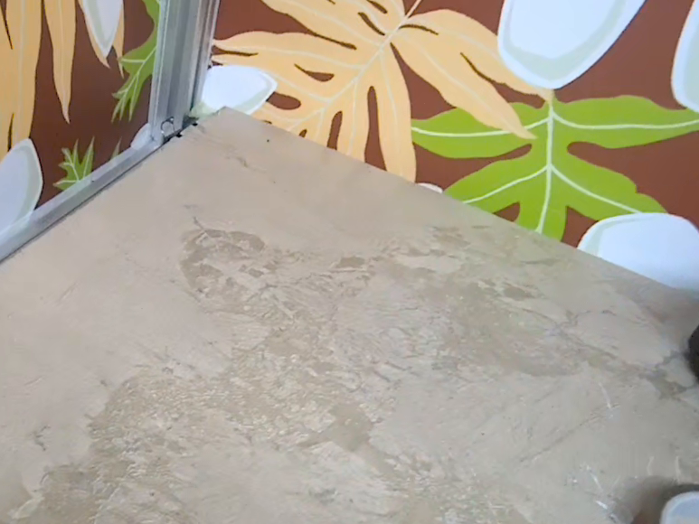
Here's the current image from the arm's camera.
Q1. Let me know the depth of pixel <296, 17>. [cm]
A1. Its depth is about 53.4 cm.

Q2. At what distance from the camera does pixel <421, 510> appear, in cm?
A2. Roughly 28.7 cm.

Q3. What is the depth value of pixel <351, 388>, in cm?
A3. It's 33.4 cm away.

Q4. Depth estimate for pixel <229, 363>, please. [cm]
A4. 31.7 cm, roughly.

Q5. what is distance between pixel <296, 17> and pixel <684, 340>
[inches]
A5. That's roughly 14.1 in.

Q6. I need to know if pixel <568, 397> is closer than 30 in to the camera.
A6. Yes.

